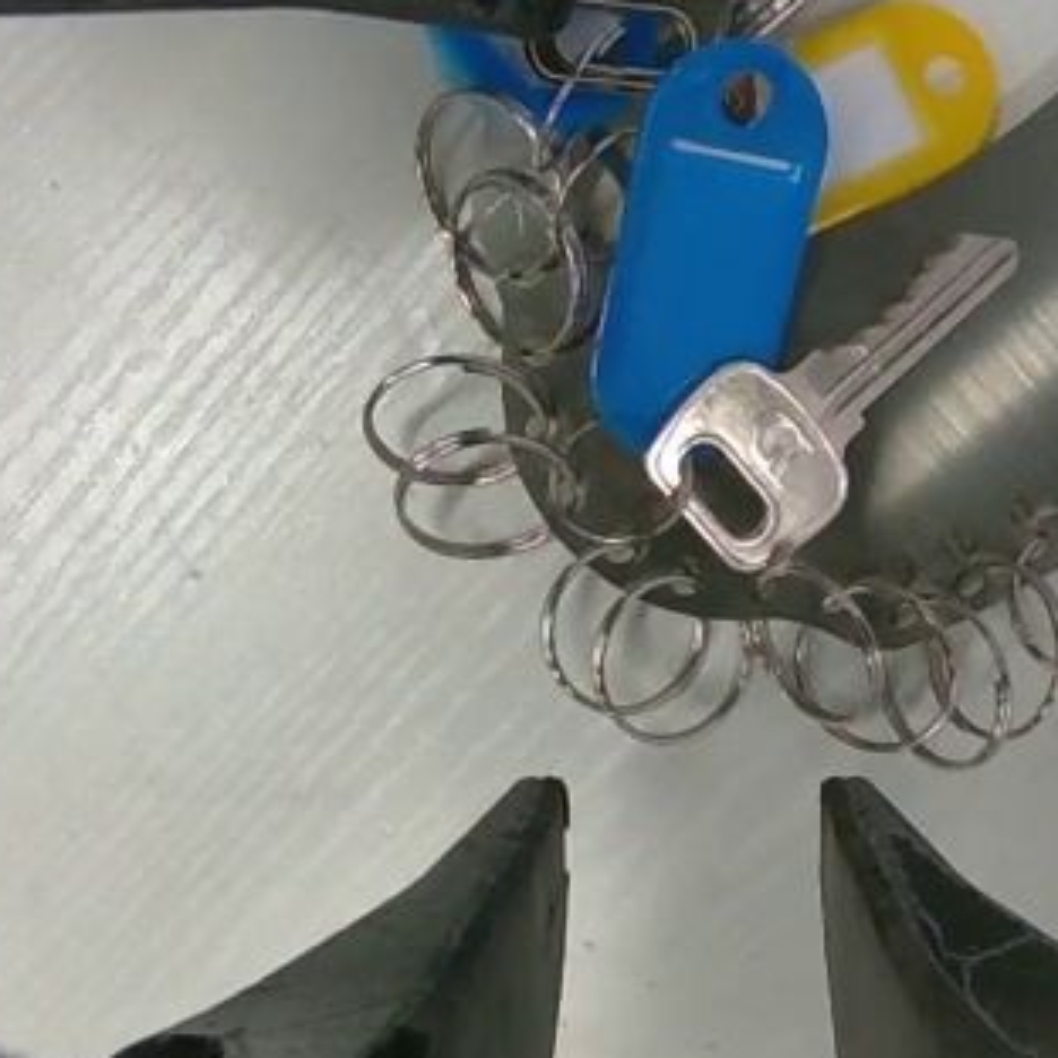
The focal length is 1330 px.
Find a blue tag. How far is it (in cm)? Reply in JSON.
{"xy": [737, 137], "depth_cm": 14.5}
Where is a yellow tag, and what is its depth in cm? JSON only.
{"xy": [903, 69], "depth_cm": 16.0}
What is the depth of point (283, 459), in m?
0.168
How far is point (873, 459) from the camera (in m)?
0.170
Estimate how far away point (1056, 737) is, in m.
0.178
